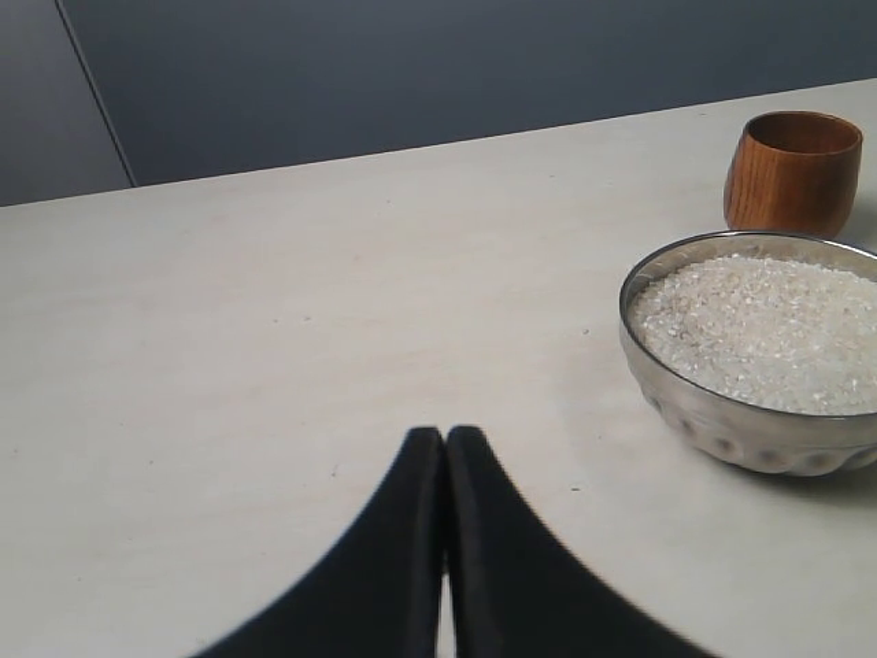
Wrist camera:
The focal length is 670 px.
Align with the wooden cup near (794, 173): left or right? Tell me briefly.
That's right.
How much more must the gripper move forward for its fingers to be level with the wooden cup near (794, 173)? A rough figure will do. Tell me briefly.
30 centimeters forward.
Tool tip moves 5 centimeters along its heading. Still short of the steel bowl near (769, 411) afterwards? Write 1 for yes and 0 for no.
1
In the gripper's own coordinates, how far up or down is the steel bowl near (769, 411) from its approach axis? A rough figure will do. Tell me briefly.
Move the gripper 6 centimeters down.
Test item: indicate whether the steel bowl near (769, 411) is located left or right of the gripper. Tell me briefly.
Right, as far as I can tell.
